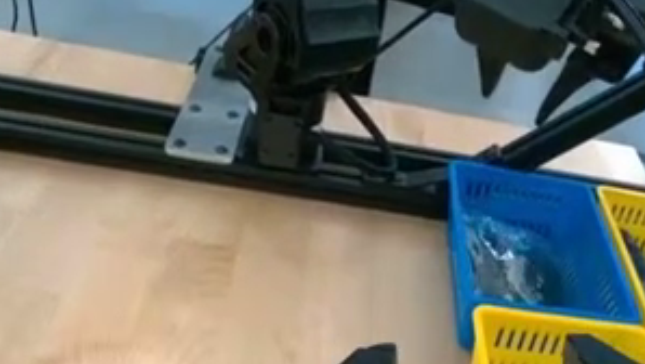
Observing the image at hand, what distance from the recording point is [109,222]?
0.493 metres

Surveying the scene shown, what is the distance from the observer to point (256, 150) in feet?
1.815

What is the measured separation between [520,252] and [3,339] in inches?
13.47

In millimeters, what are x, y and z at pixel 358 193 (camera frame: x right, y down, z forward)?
(29, 10, 545)

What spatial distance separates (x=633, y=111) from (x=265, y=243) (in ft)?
0.942

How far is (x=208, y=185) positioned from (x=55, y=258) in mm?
127

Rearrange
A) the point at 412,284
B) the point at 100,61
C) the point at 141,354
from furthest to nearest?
the point at 100,61
the point at 412,284
the point at 141,354

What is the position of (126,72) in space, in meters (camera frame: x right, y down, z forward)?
(-0.170, -0.095, 0.655)

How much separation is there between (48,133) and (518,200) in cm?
34.9

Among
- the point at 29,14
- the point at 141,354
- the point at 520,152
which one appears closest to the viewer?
the point at 141,354

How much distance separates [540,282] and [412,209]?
116 mm

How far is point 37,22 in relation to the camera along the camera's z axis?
8.192 ft

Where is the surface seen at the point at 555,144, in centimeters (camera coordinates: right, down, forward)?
(17.7, -2.9, 51.7)

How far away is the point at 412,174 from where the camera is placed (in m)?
0.557

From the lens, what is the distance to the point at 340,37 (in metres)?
0.478

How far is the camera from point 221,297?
44.9cm

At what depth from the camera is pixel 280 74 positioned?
49.8 cm

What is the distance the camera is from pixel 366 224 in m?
0.535

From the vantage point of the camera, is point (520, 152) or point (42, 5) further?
point (42, 5)

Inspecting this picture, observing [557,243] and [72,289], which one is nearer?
[72,289]

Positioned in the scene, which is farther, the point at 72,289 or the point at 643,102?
the point at 643,102

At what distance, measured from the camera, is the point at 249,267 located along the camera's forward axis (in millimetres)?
475

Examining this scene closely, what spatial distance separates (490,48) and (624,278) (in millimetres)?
226
